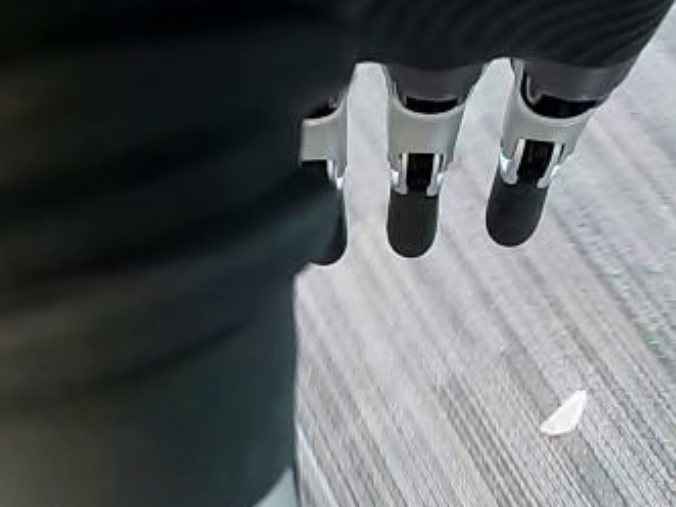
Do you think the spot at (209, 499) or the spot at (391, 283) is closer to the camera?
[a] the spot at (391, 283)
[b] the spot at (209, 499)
b
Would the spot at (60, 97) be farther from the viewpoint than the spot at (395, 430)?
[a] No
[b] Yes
a
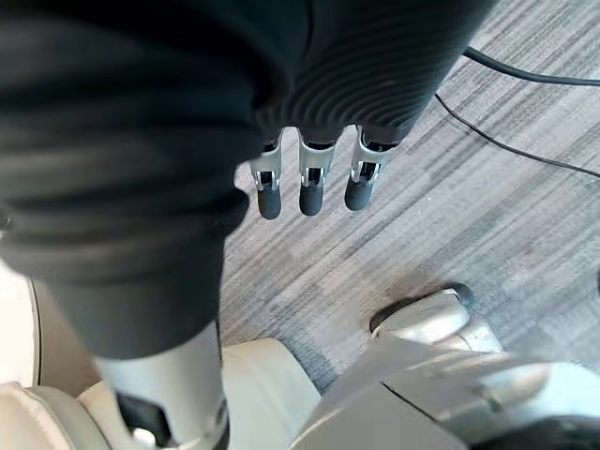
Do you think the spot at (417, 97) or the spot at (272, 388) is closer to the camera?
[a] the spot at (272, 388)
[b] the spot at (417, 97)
b
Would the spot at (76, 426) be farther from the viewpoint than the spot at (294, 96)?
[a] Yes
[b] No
a
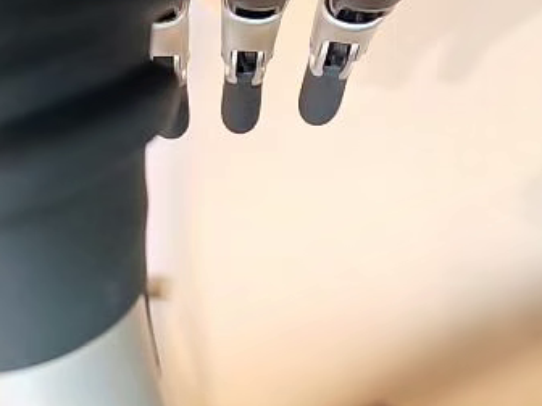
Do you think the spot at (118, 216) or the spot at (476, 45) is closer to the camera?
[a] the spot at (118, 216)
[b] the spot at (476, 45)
a
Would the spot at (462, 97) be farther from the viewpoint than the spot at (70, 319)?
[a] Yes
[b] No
a
